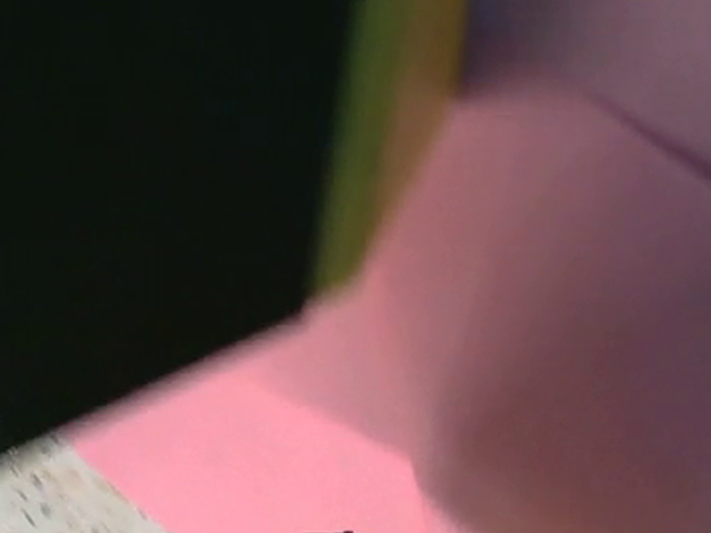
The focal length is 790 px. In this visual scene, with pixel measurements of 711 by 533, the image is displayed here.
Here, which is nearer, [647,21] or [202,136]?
[202,136]

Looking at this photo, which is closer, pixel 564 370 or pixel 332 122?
pixel 332 122

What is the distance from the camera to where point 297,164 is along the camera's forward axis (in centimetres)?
5.8

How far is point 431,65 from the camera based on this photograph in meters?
0.072

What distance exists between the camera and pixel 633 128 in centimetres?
8.9

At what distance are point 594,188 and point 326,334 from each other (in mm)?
41

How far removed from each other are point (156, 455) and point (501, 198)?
0.236 ft

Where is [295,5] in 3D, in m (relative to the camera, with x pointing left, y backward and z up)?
(0.004, -0.052, 0.017)

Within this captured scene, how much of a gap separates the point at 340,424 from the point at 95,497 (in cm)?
5.3

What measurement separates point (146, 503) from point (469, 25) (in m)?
0.093

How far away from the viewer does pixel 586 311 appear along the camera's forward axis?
3.77 inches

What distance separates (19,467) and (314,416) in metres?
0.065

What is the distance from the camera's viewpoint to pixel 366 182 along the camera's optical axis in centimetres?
6.2

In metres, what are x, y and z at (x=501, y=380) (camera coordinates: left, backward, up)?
(-0.019, -0.102, -0.015)

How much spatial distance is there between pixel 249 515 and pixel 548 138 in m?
0.074

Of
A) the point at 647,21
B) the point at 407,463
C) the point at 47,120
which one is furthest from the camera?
the point at 407,463

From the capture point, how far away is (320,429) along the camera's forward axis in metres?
0.115

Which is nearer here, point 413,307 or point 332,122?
point 332,122

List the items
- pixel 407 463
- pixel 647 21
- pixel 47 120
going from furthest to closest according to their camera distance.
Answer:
pixel 407 463 > pixel 647 21 > pixel 47 120

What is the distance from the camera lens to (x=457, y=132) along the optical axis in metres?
0.097

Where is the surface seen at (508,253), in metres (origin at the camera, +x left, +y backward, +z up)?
(-0.019, -0.098, 0.002)

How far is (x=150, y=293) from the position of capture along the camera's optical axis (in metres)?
0.054

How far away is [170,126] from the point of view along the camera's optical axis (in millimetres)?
50
